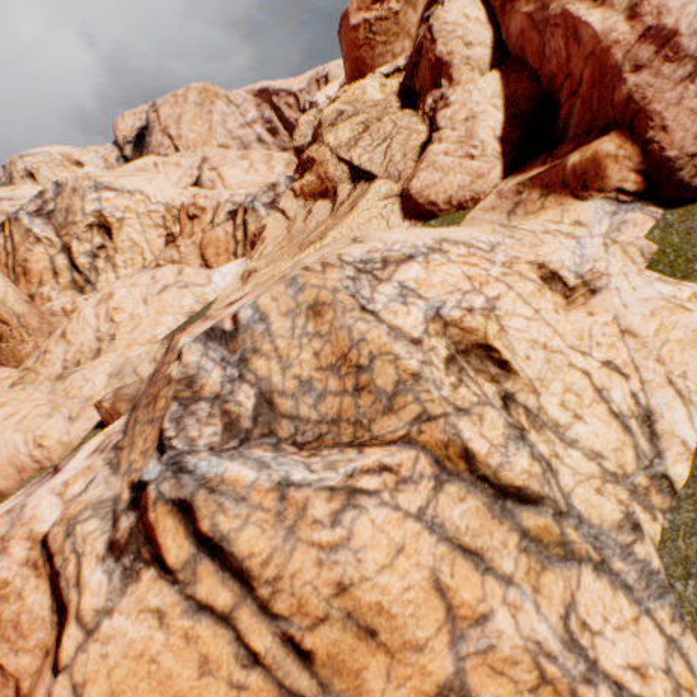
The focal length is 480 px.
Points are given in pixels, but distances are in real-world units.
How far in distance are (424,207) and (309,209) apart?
9.63ft

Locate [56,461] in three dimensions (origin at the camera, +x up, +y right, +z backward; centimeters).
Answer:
(-206, -525, -887)

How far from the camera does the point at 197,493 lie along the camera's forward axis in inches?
122

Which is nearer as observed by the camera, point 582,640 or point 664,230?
point 582,640

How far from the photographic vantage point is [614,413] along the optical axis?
3.96 metres

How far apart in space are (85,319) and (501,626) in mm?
11945

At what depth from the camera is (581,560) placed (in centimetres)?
318

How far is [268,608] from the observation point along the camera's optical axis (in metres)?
3.05

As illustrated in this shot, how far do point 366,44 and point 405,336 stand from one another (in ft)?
35.4

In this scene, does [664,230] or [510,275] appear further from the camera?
[664,230]

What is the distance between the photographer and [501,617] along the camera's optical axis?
2.83 meters

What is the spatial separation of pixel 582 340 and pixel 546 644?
8.29 feet

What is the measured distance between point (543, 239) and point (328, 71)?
8811 centimetres

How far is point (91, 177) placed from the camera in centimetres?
4393

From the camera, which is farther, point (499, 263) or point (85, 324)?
point (85, 324)

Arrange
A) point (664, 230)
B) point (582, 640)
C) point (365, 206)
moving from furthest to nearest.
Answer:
point (365, 206) > point (664, 230) > point (582, 640)

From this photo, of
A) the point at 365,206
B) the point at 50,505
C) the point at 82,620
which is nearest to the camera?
the point at 82,620

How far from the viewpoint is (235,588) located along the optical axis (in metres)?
3.10

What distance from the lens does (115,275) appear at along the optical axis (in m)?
42.5

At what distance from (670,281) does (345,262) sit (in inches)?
132

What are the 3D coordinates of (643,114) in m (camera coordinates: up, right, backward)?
(2.67, 3.38, -5.50)

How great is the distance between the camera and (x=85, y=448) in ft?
14.7

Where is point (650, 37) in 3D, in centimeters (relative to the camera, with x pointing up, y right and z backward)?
(350, 341, -544)
